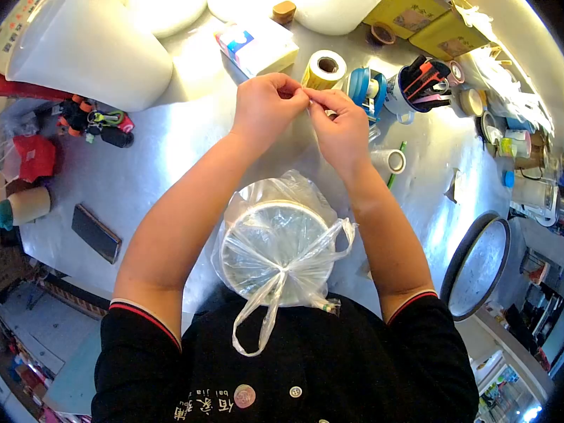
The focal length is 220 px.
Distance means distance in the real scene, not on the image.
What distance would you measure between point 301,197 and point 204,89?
28.3 centimetres

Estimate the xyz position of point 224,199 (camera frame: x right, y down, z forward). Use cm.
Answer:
(-6.1, -1.3, 22.5)

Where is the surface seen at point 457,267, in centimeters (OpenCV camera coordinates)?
(52.3, 16.1, 46.8)

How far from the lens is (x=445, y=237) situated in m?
0.446

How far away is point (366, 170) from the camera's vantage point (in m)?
0.243

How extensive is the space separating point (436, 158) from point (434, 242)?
20.8cm

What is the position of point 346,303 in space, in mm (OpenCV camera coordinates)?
(146, 204, 440)

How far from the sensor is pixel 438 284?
480 mm

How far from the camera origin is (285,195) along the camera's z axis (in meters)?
0.227

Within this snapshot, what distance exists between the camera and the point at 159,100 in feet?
1.104

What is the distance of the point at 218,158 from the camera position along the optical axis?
0.220 metres

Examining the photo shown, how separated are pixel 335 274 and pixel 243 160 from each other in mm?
331

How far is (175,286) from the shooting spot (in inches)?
8.11

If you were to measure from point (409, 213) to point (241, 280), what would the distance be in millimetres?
391

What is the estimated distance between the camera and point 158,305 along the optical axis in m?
0.181

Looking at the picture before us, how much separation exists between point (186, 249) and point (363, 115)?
0.825 ft

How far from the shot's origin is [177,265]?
0.203 metres

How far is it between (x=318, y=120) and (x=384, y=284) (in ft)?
0.790
